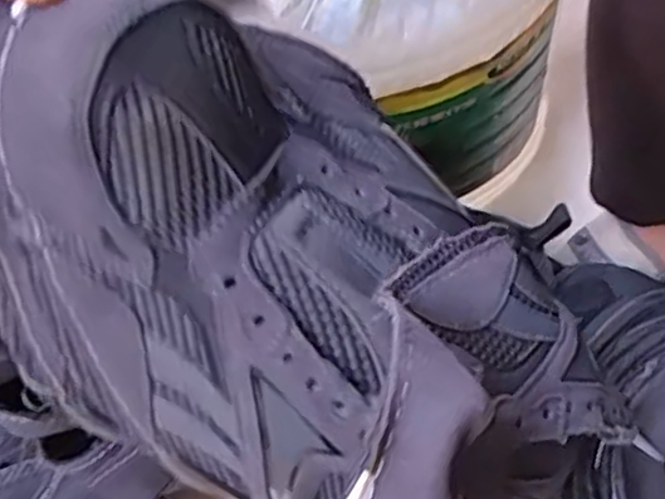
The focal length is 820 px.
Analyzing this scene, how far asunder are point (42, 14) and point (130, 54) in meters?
0.03

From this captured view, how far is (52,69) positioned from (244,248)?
0.233 ft

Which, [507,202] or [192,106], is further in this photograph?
[507,202]

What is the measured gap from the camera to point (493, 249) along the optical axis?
0.30 metres

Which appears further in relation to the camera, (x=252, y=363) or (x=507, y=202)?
(x=507, y=202)

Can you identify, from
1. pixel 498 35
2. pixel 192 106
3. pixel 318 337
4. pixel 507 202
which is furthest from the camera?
pixel 507 202

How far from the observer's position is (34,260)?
255mm

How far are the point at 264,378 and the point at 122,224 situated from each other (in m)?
0.06

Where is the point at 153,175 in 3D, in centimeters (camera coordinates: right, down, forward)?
(-4.8, -2.1, 23.5)

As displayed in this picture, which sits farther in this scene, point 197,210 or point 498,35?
point 498,35

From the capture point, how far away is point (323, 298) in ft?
0.84

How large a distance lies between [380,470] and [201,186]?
0.320 ft

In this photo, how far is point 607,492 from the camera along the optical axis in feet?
1.14

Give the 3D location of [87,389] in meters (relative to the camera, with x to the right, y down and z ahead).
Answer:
(-0.078, 0.045, 0.283)

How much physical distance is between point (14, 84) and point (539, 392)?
0.19 metres

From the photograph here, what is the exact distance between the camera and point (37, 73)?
0.23 m

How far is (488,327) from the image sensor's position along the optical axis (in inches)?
10.93

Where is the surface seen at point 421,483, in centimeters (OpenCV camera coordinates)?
(2.2, 5.4, 19.2)

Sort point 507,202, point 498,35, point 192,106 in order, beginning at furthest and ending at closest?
1. point 507,202
2. point 498,35
3. point 192,106

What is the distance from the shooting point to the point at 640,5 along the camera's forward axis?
20.9 cm

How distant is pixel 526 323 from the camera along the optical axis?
29.1 centimetres

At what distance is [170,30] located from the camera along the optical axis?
0.23m

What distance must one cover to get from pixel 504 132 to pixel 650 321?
15.4cm
